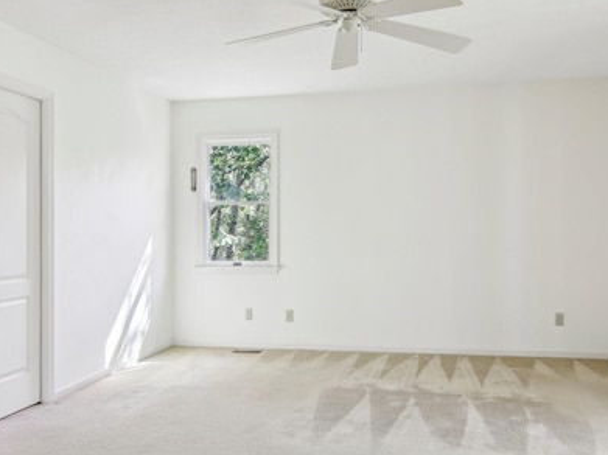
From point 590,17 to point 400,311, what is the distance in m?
2.96

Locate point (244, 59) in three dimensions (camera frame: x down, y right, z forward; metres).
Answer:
(-1.28, -0.45, 4.40)

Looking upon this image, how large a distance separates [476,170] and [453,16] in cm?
207

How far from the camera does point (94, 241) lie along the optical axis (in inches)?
179

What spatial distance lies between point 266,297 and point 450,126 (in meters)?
2.40

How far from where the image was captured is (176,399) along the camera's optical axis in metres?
4.06

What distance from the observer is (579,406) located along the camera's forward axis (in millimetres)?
3749

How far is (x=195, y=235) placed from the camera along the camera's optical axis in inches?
231

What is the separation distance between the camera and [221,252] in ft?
19.3

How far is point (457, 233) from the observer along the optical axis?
531cm

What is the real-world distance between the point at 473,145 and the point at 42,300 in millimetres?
3789

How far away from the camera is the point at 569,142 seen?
5094 mm

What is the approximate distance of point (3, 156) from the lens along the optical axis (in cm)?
368

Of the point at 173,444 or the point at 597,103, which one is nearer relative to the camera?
the point at 173,444

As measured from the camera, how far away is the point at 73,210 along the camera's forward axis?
430 centimetres

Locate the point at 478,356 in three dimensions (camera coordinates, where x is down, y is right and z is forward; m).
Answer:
(1.16, 1.56, 5.18)

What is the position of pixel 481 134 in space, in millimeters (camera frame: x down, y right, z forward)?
(-857, 1629, 5260)

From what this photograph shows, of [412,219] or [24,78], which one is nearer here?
[24,78]

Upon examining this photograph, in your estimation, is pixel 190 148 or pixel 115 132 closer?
pixel 115 132

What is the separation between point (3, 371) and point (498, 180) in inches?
165

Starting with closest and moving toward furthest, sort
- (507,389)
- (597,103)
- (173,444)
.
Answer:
(173,444), (507,389), (597,103)

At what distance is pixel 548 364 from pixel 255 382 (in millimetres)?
2465

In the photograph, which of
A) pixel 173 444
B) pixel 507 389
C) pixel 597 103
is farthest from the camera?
pixel 597 103
